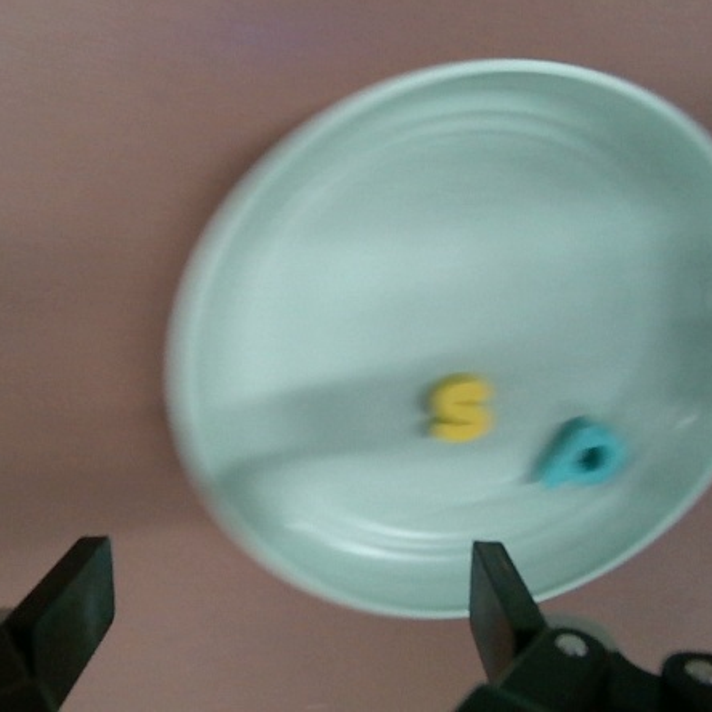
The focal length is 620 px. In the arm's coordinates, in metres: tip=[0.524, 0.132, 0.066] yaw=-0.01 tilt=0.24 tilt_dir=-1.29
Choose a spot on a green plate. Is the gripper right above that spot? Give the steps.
Green plate: pixel (523, 223)
Going straight down, the gripper lands at: (293, 433)
Gap right in the image ≈ 0.079 m
Gap up in the image ≈ 0.075 m
Image right, in the arm's axes = (cos(yaw), sin(yaw)) = (cos(-0.01), sin(-0.01)) = (1.000, -0.010)
Image up, in the arm's axes = (-sin(yaw), cos(yaw)) = (0.010, 1.000)
Move = gap right · image right + gap up · image up = 0.079 · (1.000, -0.010) + 0.075 · (0.010, 1.000) = (0.080, 0.074) m
New position = tip + move = (0.524, 0.132) + (0.080, 0.074) = (0.604, 0.206) m
Distance to move = √(0.080² + 0.074²) = 0.109 m
Lined up (within 0.02 m)? 0.109 ≥ 0.02, so no
